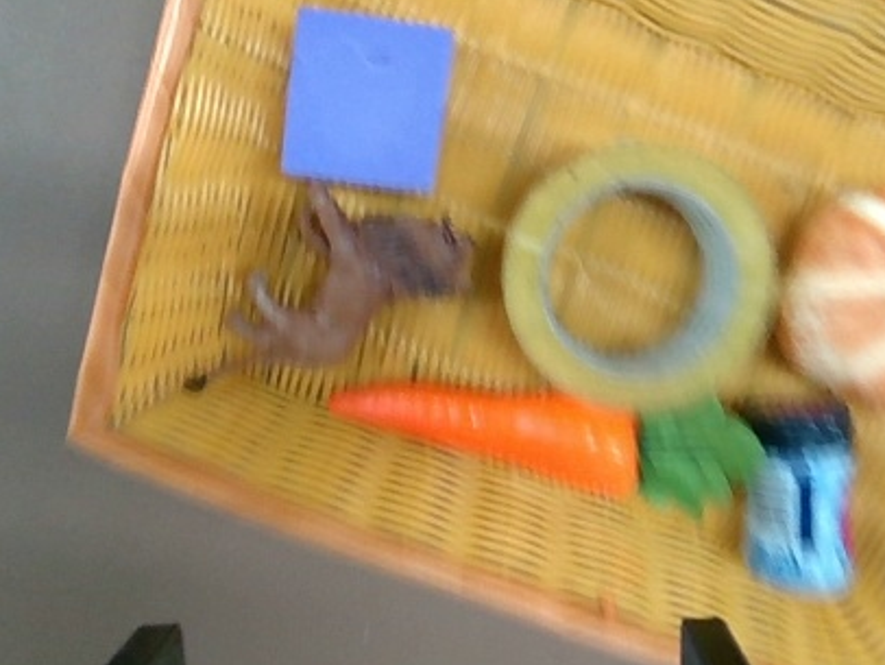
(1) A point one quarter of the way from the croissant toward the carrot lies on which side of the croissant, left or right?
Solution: left
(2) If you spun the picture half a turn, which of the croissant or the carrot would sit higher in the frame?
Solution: the carrot
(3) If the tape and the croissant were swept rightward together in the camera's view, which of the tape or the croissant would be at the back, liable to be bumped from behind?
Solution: the tape
